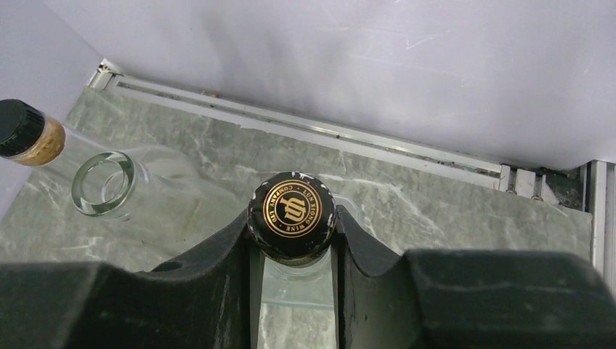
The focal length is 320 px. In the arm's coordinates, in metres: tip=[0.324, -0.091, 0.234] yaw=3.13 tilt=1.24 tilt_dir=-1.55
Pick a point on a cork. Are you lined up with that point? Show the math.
Cork: at (43, 152)
Spot straight below the gripper: (301, 212)
Offset right in the picture ≈ -0.136 m
Offset up in the picture ≈ 0.033 m
Picture right, in the arm's axes = (cos(yaw), sin(yaw)) = (cos(3.13), sin(3.13)) = (-1.000, 0.012)
Picture up, in the arm's axes = (-sin(yaw), cos(yaw)) = (-0.012, -1.000)
Move = offset right · picture right + offset up · picture up = -0.136 · (-1.000, 0.012) + 0.033 · (-0.012, -1.000) = (0.136, -0.035) m
New position = tip + move = (0.324, -0.091) + (0.136, -0.035) = (0.460, -0.126) m
Length of the move = √(0.136² + (-0.035)²) = 0.140 m
Lined up (within 0.02 m)? 0.140 ≥ 0.02, so no
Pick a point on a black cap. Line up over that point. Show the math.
Black cap: at (22, 119)
Spot straight below the gripper: (301, 212)
Offset right in the picture ≈ -0.136 m
Offset up in the picture ≈ 0.043 m
Picture right, in the arm's axes = (cos(yaw), sin(yaw)) = (cos(3.13), sin(3.13)) = (-1.000, 0.012)
Picture up, in the arm's axes = (-sin(yaw), cos(yaw)) = (-0.012, -1.000)
Move = offset right · picture right + offset up · picture up = -0.136 · (-1.000, 0.012) + 0.043 · (-0.012, -1.000) = (0.135, -0.045) m
New position = tip + move = (0.324, -0.091) + (0.135, -0.045) = (0.459, -0.136) m
Length of the move = √(0.135² + (-0.045)²) = 0.142 m
Lined up before moving (within 0.02 m)? 0.142 ≥ 0.02, so no
